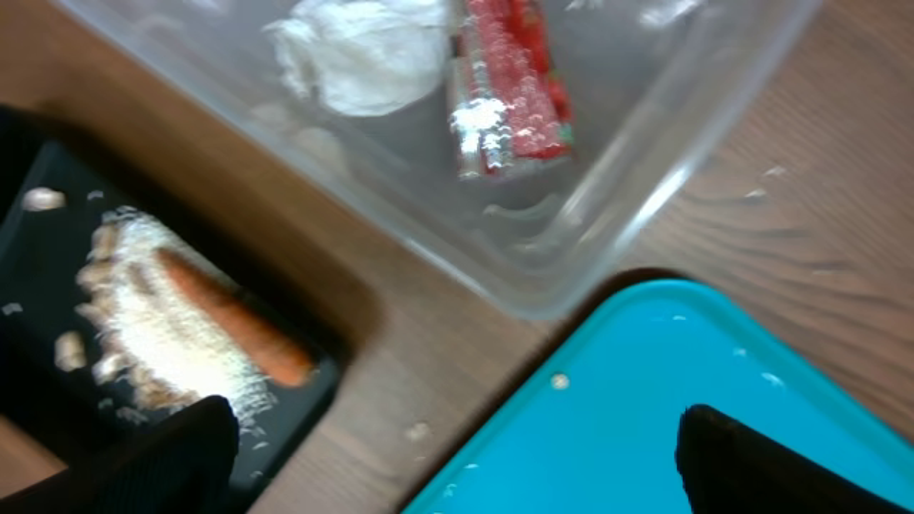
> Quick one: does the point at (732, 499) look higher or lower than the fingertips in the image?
lower
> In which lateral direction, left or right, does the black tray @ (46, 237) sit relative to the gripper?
left
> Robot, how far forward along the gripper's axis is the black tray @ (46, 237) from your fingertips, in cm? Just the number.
22.0
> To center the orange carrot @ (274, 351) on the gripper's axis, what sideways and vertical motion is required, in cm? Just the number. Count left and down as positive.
[+11.1, +10.4]
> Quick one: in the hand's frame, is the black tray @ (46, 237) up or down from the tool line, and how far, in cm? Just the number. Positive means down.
+5.4
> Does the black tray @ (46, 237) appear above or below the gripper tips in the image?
above
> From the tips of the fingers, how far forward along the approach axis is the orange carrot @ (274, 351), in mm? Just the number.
158
